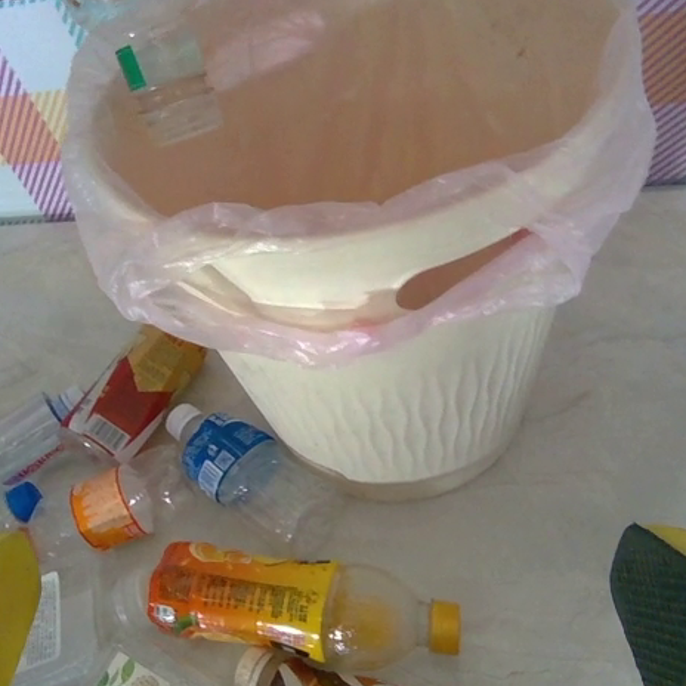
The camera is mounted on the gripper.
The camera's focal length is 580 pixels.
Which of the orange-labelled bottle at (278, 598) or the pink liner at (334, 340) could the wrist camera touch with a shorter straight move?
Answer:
the pink liner
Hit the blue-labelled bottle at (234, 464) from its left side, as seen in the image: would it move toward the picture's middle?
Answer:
yes
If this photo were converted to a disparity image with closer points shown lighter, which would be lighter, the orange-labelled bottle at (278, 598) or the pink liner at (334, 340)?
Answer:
the pink liner
